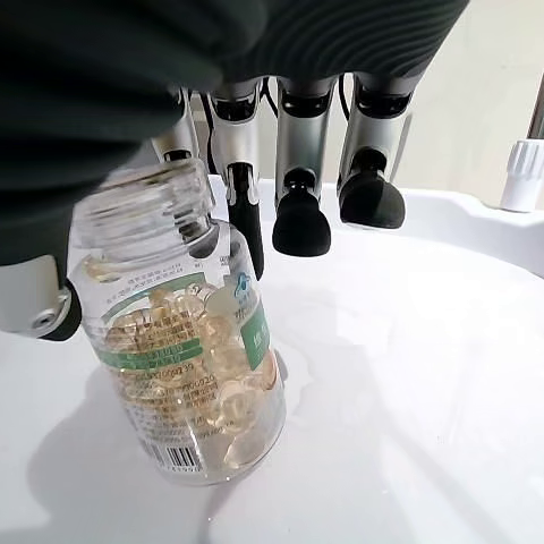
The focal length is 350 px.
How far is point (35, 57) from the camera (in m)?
0.032
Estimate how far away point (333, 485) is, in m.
0.118
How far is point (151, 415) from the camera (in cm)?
8.8
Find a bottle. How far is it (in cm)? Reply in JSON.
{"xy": [190, 362], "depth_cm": 8.7}
